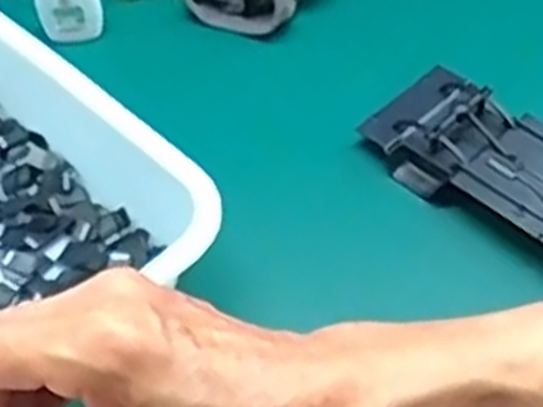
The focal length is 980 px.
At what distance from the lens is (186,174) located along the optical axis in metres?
0.468

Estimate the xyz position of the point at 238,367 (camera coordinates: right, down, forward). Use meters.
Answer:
(-0.010, 0.053, 0.309)

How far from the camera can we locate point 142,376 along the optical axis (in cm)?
29.4

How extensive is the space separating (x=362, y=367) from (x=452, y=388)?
32 mm

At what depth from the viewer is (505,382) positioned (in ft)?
1.093

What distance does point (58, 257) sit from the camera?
1.692ft

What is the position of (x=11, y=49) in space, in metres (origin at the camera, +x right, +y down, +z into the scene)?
(-0.136, -0.079, 0.539)

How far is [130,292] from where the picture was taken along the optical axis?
1.023 ft

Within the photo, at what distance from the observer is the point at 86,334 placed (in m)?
0.295

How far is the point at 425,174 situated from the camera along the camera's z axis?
20.89 inches

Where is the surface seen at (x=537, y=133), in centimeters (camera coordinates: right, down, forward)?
(14.5, -3.7, 52.8)

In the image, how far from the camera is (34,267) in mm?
508

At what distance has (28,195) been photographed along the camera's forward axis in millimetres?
534
